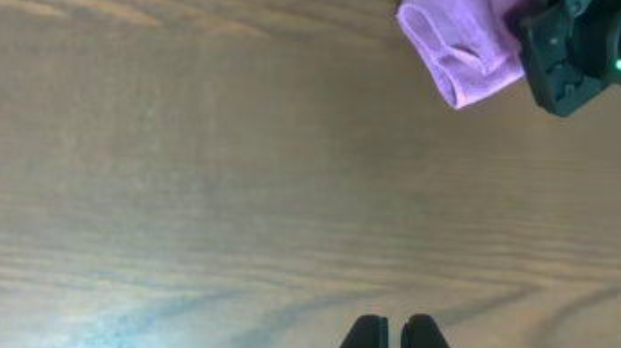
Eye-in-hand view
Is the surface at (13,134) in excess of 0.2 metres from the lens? Yes.
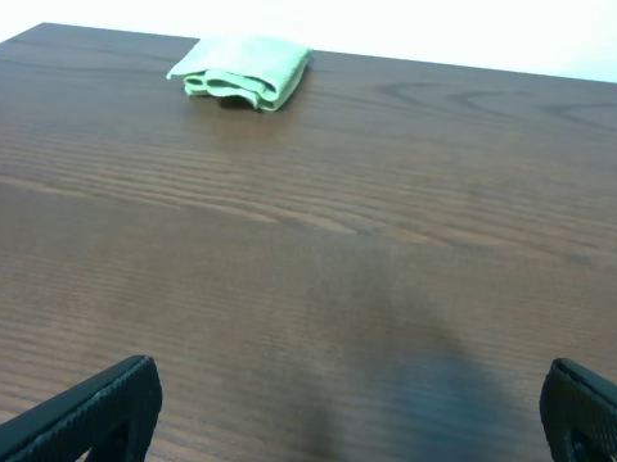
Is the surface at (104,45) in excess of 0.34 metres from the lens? Yes.
